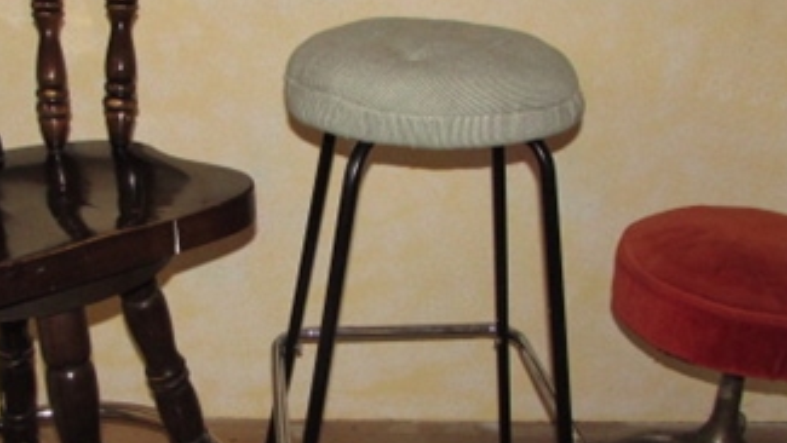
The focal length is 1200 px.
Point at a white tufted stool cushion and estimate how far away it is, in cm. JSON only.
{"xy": [432, 85], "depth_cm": 133.8}
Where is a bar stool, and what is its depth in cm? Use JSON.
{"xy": [429, 114], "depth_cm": 132.3}
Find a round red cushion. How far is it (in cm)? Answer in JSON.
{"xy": [756, 294], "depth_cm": 155.5}
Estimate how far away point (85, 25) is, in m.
1.839
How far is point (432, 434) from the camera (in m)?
2.125
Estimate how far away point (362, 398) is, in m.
2.145
